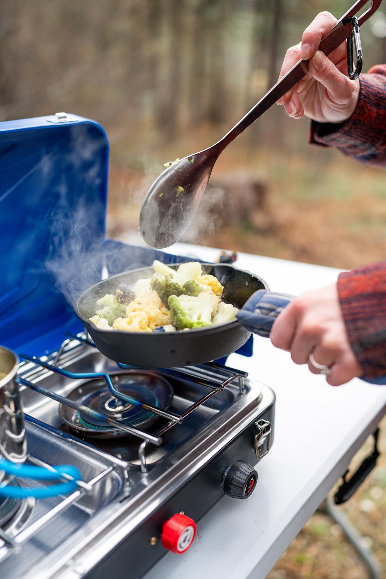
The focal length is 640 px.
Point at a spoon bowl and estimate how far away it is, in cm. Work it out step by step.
Position in the image: (175, 199)
Edge pixels: (147, 243), (213, 145)
Apparent span = sqrt((213 - 147)^2 + (243 - 145)^2) = 118 px
Real span: about 13.0 cm
Distance from the camera = focal length * real span / apparent span = 640 * 13.0 / 118 = 70.5 cm
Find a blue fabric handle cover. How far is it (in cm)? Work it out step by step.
Position in the image: (262, 311)
Edge pixels: (244, 326), (289, 293)
Apparent span = sqrt((289 - 244)^2 + (326 - 293)^2) = 56 px
Real span: about 4.9 cm
Distance from the camera = focal length * real span / apparent span = 640 * 4.9 / 56 = 56.0 cm
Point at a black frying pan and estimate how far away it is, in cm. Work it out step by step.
Position in the image: (171, 342)
Edge pixels: (89, 335), (266, 288)
Apparent span = sqrt((266 - 89)^2 + (335 - 288)^2) = 183 px
Real span: about 17.1 cm
Distance from the camera = focal length * real span / apparent span = 640 * 17.1 / 183 = 59.8 cm
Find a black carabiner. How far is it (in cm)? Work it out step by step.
Position in the image: (357, 49)
Edge pixels: (353, 16), (355, 79)
Apparent span = sqrt((355 - 353)^2 + (79 - 16)^2) = 63 px
Real span: about 6.7 cm
Distance from the camera = focal length * real span / apparent span = 640 * 6.7 / 63 = 68.1 cm
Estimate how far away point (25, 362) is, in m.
0.745
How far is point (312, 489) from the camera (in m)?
0.667
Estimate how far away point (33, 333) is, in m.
0.796
